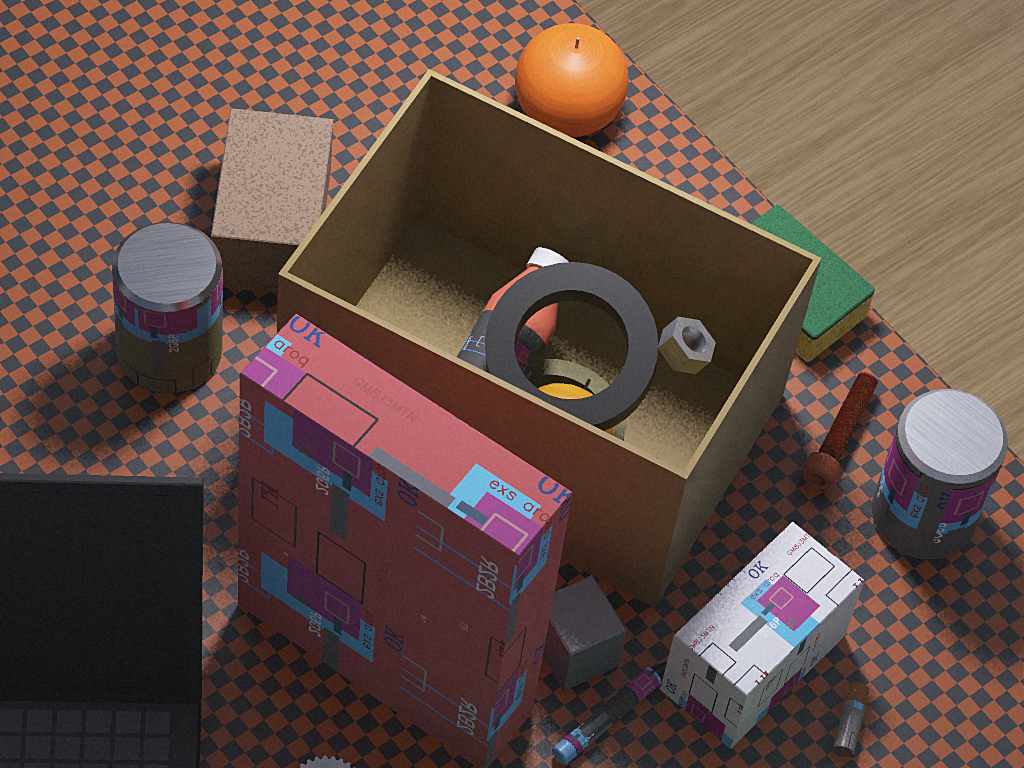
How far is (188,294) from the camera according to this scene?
2091 mm

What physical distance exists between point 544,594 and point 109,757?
0.318 meters

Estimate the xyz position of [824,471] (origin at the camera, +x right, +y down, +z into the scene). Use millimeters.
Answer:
(216, 60, 2156)

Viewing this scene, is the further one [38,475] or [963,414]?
[963,414]

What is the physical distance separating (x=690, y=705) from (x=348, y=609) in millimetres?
244

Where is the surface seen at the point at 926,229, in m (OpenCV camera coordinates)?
(0.433, -0.161, 3.256)

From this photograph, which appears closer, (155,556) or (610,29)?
(155,556)

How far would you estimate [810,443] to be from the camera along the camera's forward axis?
219.6cm

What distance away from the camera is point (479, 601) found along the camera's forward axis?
73.58 inches

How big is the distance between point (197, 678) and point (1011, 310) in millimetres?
1412

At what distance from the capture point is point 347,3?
7.801ft

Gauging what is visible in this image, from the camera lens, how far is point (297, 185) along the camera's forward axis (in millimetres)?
2204

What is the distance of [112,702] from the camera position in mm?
2032

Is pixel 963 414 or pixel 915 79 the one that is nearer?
pixel 963 414

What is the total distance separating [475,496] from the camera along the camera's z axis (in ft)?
5.962

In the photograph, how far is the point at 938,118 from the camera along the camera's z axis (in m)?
3.337

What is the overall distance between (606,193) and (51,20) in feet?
1.592

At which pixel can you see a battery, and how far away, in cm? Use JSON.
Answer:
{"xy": [851, 719], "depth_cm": 206.5}
